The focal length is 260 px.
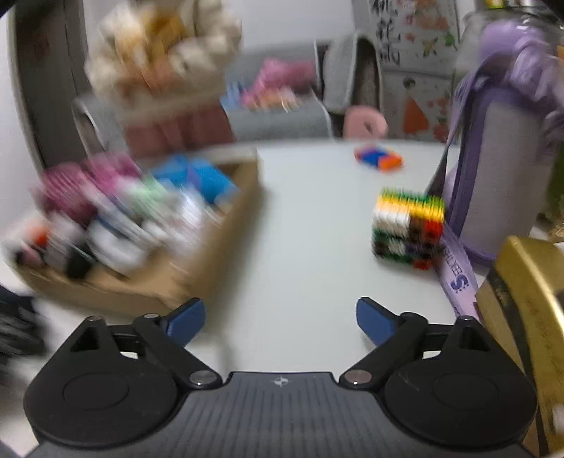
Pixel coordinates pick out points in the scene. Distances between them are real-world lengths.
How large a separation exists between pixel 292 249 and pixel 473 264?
15.8 centimetres

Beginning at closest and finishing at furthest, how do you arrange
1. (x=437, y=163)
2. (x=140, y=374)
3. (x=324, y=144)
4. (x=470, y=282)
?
(x=140, y=374) → (x=470, y=282) → (x=437, y=163) → (x=324, y=144)

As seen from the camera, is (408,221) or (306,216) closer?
(408,221)

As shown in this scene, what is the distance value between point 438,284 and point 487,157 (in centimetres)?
10.5

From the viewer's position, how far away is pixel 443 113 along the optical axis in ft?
3.299

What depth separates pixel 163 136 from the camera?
49.1cm

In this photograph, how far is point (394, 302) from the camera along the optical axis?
177mm

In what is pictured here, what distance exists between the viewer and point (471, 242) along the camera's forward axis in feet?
0.503

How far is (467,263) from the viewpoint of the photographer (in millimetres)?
154

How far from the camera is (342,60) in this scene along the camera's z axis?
0.792 meters

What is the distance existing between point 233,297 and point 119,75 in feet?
1.625

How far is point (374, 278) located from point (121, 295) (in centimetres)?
19.3

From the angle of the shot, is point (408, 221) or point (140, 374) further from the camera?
point (408, 221)

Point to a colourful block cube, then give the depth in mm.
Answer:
(407, 227), 169 mm

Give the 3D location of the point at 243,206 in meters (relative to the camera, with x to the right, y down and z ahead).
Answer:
(-0.039, -0.036, 0.264)

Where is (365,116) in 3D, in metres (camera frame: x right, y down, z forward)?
(0.237, -0.358, 0.661)

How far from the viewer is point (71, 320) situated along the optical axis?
0.608 ft

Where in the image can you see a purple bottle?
(501, 169)

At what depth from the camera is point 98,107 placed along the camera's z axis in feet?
3.338
